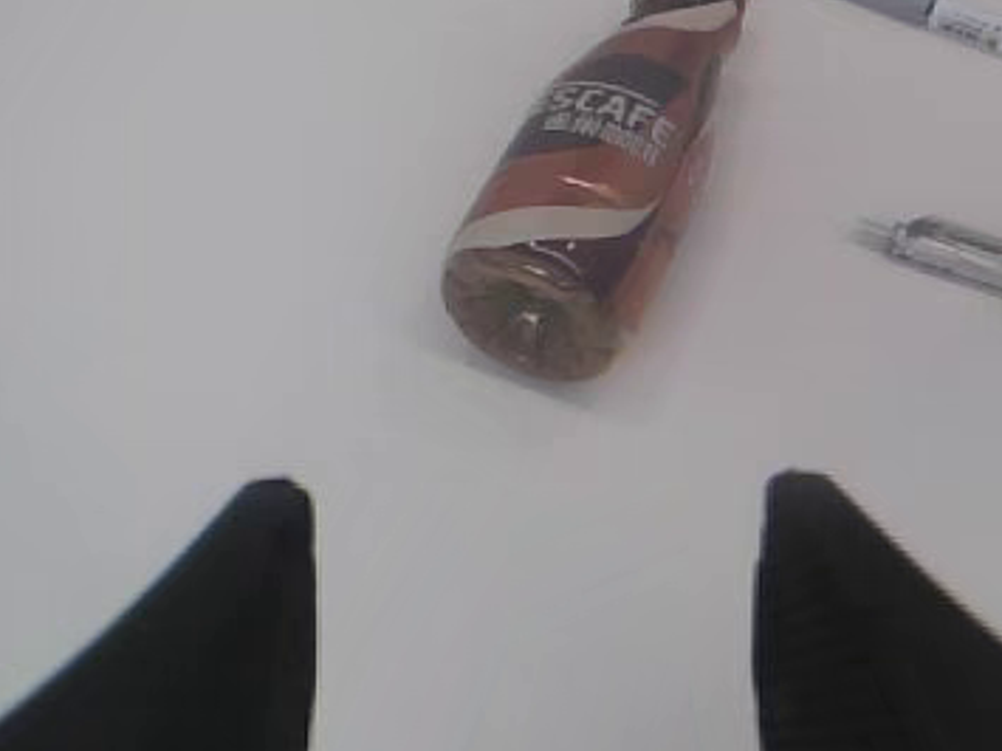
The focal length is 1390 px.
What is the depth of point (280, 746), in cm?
10.7
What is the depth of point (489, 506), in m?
0.39
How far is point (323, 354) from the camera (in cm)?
41.9
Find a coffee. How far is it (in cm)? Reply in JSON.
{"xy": [591, 179], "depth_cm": 38.2}
